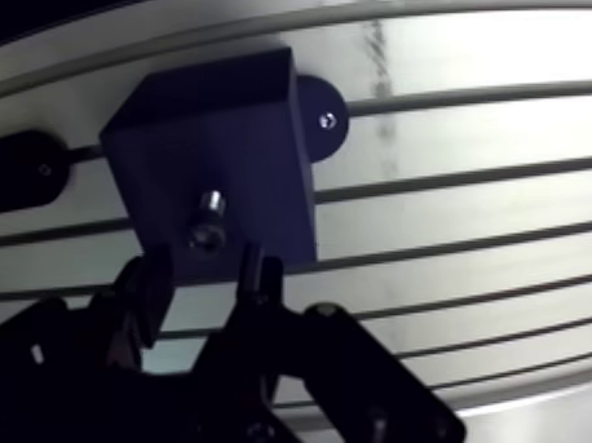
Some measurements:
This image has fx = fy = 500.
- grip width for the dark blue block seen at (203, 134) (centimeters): 7.6
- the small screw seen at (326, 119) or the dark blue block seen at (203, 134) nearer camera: dark blue block
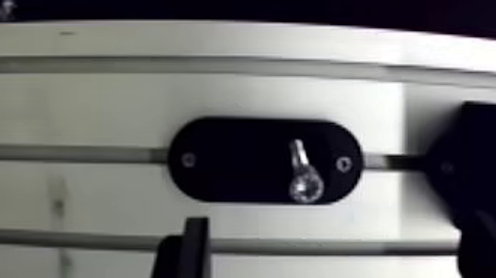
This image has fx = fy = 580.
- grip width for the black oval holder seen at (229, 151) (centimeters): 4.3
